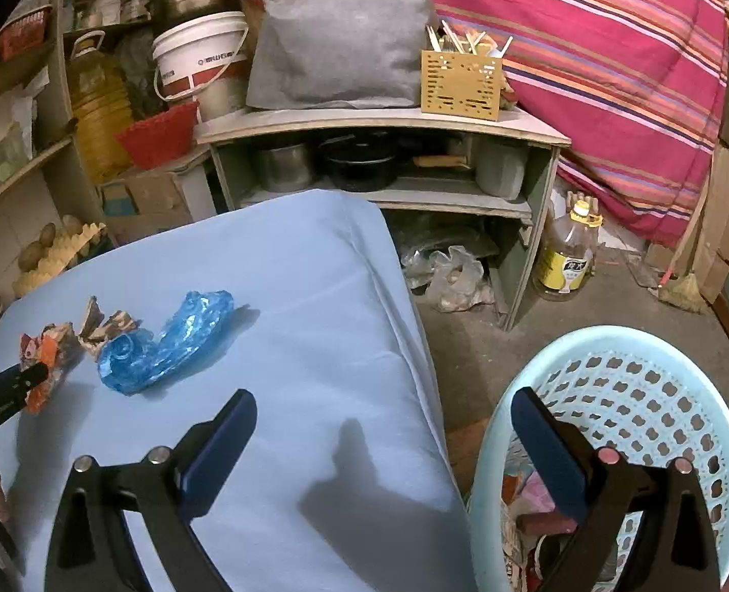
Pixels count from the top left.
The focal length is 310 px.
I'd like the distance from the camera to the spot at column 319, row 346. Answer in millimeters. Approximately 215 millimeters.
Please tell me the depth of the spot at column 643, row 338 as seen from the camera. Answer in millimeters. Looks like 171 millimeters.
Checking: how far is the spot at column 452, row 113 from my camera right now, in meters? I'd estimate 0.506 meters.
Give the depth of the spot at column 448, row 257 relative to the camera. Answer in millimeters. Depth: 788 millimeters.
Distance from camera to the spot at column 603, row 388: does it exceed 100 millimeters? yes
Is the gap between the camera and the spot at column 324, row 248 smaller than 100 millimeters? no
